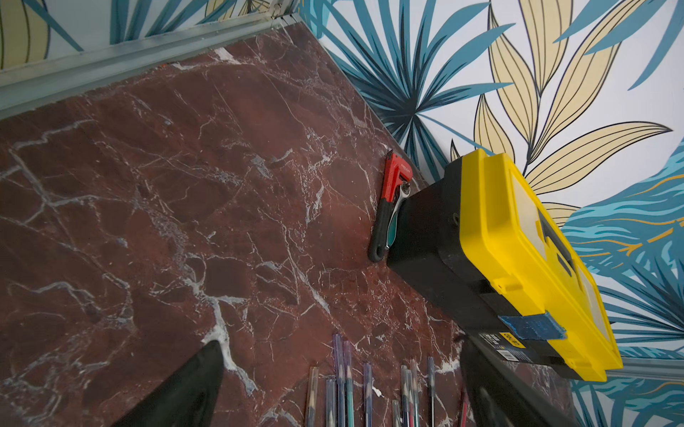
the toolbox near [481, 249] side relative to gripper (left/right) = right
the toolbox near [481, 249] forward separation from fingertips along the approach axis (inches) = 5.9
